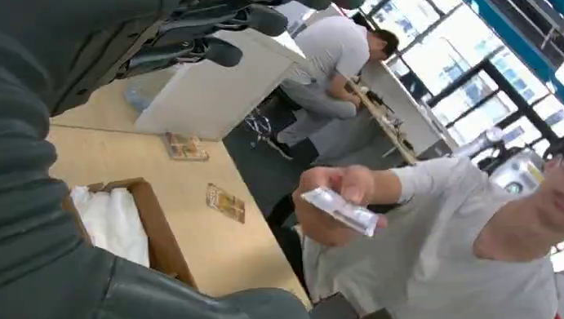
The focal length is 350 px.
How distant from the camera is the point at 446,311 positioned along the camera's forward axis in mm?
589

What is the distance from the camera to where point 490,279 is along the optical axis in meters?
0.57

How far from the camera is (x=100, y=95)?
527 millimetres

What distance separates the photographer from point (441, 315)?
1.939ft

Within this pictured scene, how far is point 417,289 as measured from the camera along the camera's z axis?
2.011 feet
